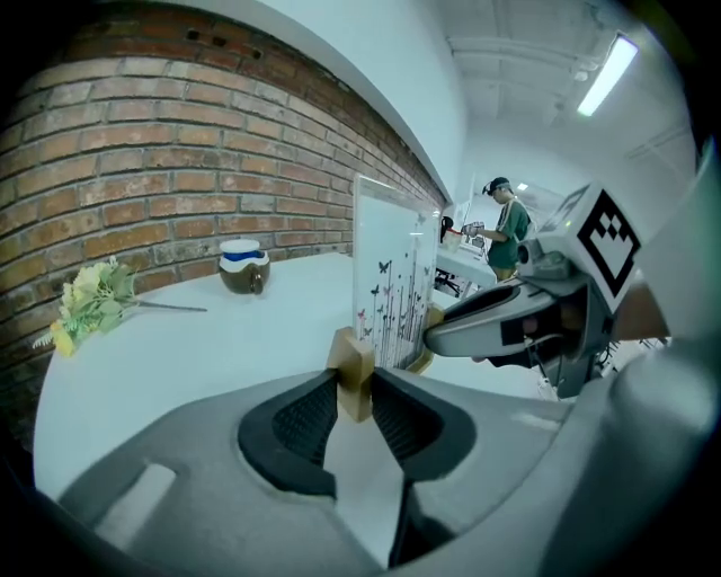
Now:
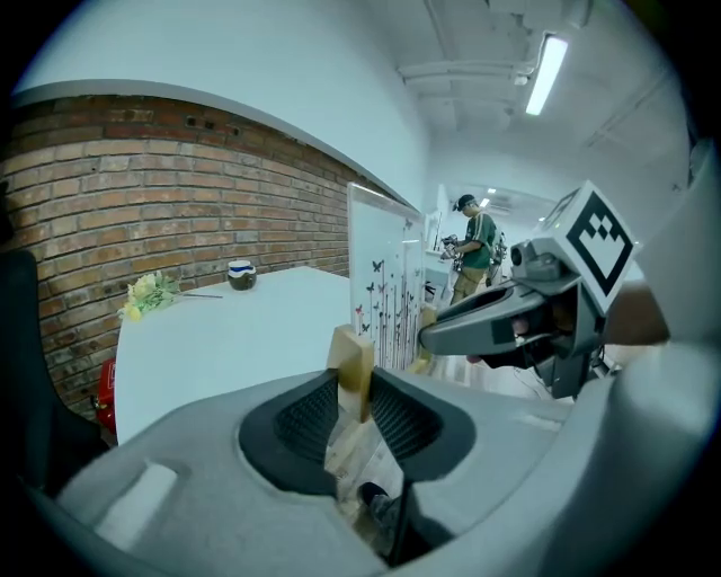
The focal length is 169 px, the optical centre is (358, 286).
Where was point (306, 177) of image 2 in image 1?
[345, 132]
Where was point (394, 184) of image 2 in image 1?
[437, 162]
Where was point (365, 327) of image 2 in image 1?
moved
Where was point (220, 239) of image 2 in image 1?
[215, 205]
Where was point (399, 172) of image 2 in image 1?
[442, 151]
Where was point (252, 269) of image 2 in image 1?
[263, 257]
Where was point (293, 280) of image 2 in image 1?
[327, 275]
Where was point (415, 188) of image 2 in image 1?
[452, 172]
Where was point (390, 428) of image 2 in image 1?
on the gripper
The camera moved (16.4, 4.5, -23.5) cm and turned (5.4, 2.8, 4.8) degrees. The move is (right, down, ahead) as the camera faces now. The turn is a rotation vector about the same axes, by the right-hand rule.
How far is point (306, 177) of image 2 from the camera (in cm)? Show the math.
Match in image 1: (345, 132)
Lens distortion: too large to triangulate
Depth by eye ≈ 85.9 cm
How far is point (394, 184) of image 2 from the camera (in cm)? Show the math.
Match in image 1: (437, 162)
Lens distortion: too large to triangulate
Depth by eye ≈ 155.8 cm
